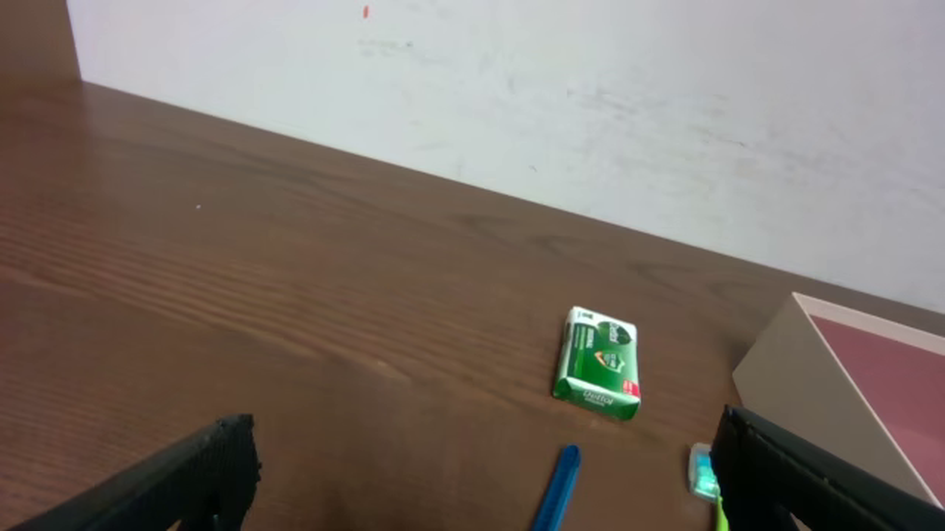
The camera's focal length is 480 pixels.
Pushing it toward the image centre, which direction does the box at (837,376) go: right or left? Left
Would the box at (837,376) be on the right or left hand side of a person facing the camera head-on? Left
